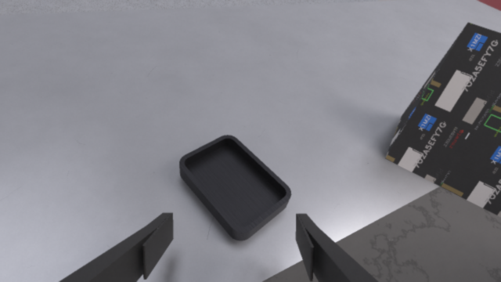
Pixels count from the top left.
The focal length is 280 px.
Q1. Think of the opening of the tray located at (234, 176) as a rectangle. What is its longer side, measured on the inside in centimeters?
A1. 6.4 cm.

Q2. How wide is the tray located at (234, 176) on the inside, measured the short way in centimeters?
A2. 4.3 cm.

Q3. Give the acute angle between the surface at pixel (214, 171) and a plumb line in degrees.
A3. 90 degrees.

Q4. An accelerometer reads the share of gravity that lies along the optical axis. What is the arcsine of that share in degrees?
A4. 46 degrees.

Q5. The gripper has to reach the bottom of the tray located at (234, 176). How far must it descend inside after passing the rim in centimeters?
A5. 0.8 cm.

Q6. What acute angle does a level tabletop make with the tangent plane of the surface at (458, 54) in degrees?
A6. 53 degrees.

